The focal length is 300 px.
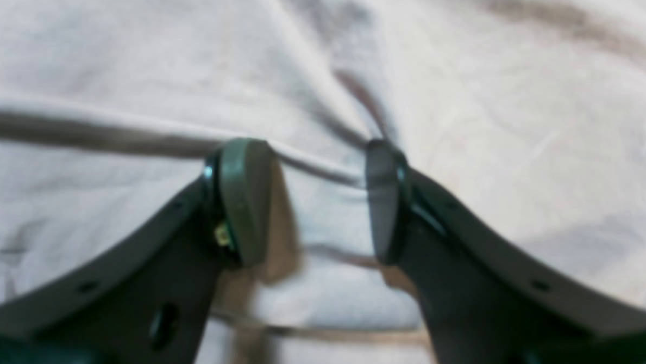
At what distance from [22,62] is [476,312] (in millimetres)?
171

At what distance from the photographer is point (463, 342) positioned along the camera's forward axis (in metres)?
0.07

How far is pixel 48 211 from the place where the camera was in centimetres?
10.9

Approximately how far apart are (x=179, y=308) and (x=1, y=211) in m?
0.09

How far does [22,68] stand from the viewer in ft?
0.36

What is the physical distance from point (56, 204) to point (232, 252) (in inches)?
2.99

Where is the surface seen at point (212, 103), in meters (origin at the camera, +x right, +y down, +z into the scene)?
(-0.042, -0.030, 0.112)

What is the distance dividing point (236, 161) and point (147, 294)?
3.9 cm

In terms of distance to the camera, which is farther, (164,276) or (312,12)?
(312,12)

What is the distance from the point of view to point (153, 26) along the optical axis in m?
0.12

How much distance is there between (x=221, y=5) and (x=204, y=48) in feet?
0.08

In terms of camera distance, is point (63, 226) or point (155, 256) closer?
point (155, 256)

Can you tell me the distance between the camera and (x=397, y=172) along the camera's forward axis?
3.47 inches

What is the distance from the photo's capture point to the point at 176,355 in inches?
2.86

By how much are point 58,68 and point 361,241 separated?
0.433 feet

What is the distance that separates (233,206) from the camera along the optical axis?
85 millimetres

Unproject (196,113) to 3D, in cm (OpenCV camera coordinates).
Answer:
(-4.8, -2.6, 11.2)

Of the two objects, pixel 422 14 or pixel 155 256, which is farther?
pixel 422 14

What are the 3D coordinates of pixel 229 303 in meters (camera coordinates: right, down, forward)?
(-0.034, 0.044, 0.108)

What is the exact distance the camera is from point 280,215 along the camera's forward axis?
111 mm

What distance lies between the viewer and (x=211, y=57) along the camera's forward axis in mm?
113
